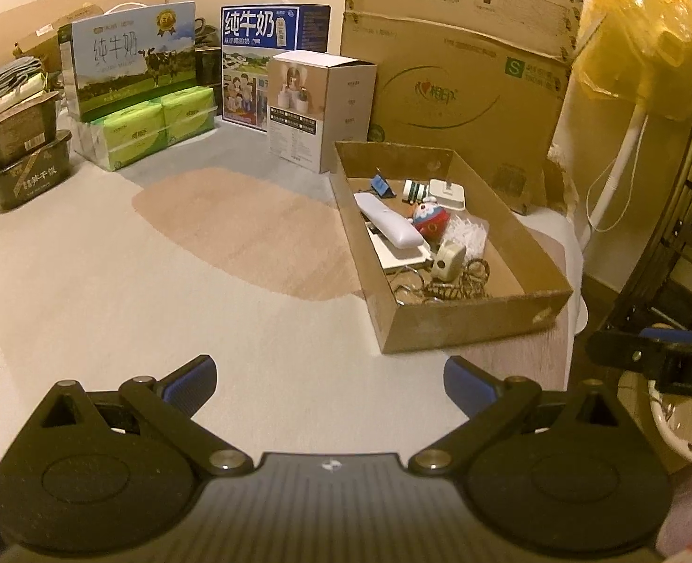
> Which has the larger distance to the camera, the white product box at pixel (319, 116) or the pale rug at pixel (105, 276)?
The more distant is the white product box.
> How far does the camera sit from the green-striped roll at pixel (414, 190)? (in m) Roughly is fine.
Maybe 0.50 m.
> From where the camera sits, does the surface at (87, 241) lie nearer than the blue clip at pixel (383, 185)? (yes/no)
Yes
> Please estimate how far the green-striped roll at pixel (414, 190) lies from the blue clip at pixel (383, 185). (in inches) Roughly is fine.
Estimated: 2 in.
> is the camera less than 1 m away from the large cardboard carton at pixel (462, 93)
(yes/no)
Yes
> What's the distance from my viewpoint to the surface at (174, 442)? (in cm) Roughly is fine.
About 6 cm from the camera.
